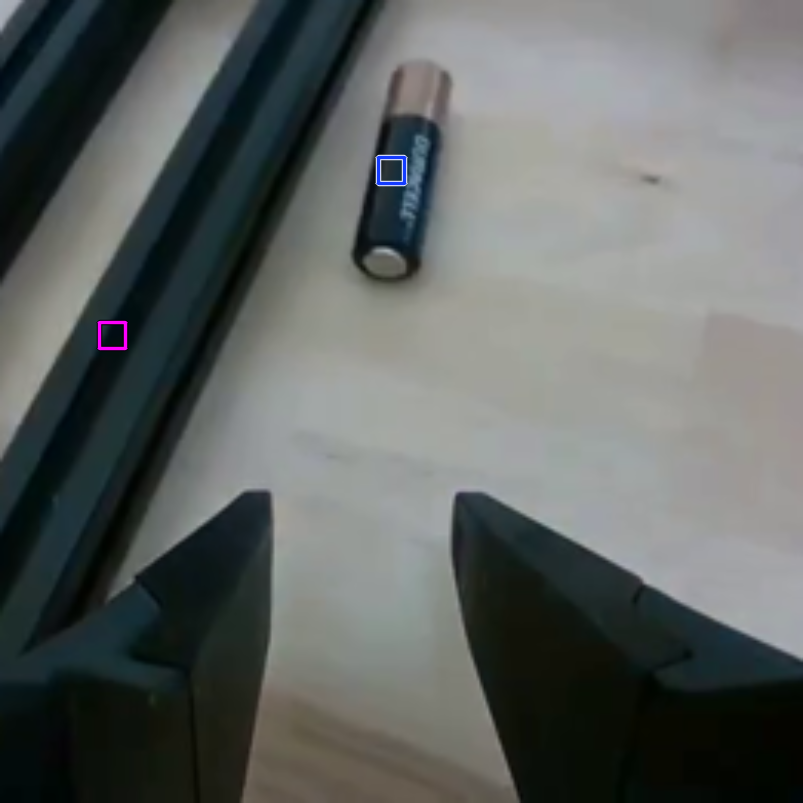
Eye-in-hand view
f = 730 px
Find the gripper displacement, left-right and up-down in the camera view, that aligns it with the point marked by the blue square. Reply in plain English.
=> To aim the arm at the point marked by the blue square, jog it 0.4 inches to the right and 2.0 inches up.
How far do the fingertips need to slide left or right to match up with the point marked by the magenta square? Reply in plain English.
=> The sideways correction needed to align the end effector with the point marked by the magenta square is 1.8 inches to the left.
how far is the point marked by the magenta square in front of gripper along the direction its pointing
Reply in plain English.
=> Along the tool axis, the point marked by the magenta square sits beyond the tool tip by 1.4 inches.
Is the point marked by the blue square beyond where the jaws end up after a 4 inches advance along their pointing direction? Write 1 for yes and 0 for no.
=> 0
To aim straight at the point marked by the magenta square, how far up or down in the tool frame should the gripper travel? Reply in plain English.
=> On the wrist cam picture, the point marked by the magenta square is away from where the fingers aim, vertically, by 0.9 inches up.
